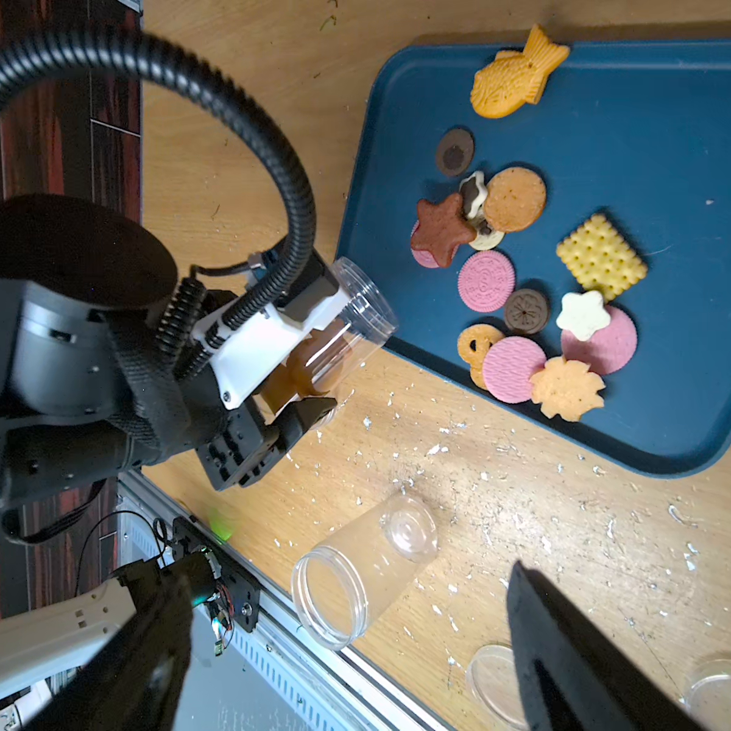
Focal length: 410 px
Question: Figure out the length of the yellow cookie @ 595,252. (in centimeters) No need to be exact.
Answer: 5 centimeters.

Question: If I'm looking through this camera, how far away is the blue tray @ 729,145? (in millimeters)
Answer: 220 millimeters.

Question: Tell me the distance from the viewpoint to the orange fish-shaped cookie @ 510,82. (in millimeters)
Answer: 270 millimeters.

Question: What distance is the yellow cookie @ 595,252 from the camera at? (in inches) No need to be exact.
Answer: 10 inches.

